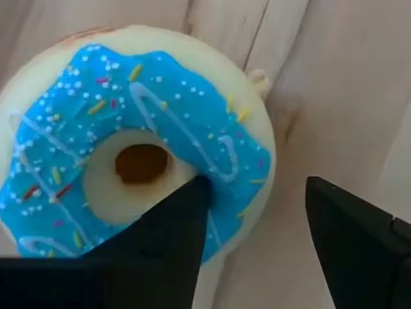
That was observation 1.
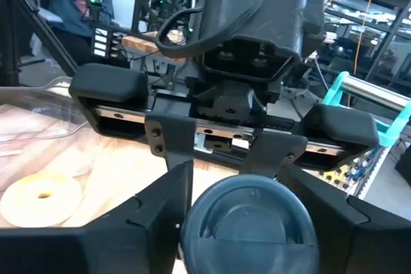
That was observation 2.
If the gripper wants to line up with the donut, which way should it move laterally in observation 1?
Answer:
left
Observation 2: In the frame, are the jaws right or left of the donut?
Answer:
right
